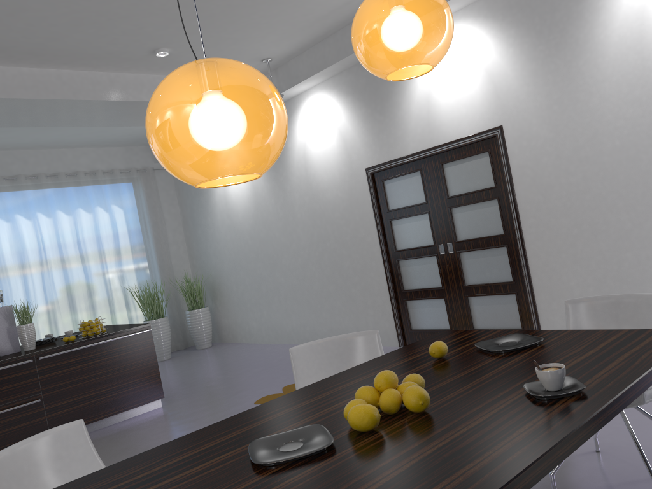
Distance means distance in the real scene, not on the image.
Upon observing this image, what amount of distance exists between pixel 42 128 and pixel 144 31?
3174 millimetres

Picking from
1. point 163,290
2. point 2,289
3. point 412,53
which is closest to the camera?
point 412,53

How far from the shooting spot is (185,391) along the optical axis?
6230 mm

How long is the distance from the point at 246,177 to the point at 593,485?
2200mm

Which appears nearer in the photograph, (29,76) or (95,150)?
(29,76)

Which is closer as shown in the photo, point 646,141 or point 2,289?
point 646,141

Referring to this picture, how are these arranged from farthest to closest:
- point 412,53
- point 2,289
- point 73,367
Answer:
1. point 2,289
2. point 73,367
3. point 412,53

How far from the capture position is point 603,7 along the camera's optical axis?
4308mm

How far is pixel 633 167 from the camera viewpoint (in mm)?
4311

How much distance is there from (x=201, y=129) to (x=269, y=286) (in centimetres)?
694

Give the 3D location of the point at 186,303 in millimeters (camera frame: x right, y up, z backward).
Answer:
(-2241, -949, -9094)

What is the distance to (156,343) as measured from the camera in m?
8.59

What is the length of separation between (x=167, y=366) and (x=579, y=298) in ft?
21.3

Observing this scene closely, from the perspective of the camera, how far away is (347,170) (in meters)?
6.62

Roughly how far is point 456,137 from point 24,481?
4.54 meters

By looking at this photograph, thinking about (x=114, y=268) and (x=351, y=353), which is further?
(x=114, y=268)

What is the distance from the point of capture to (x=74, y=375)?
516cm

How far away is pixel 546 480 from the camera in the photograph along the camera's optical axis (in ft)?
8.92

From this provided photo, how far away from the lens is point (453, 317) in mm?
5816

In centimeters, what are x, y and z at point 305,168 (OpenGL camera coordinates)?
(-25, 97, -717)

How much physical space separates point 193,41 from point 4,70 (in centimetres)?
177

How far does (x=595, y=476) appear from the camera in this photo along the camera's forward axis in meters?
2.67

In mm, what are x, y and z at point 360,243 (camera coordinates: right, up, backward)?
(408, 11, -6632)
